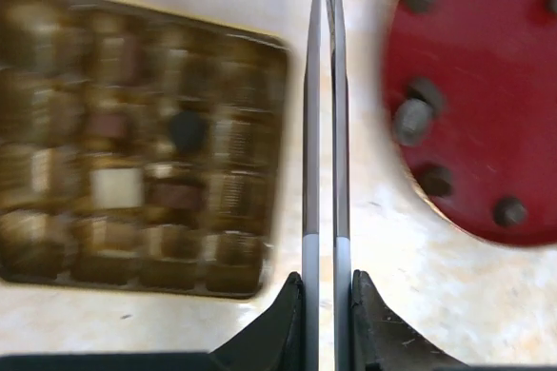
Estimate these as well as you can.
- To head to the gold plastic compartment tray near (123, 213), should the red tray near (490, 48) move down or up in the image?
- down
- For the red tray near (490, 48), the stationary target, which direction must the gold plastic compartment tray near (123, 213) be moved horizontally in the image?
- right
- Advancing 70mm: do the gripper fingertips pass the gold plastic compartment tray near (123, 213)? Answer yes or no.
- no
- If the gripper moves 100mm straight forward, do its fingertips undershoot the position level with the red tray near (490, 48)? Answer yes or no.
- yes
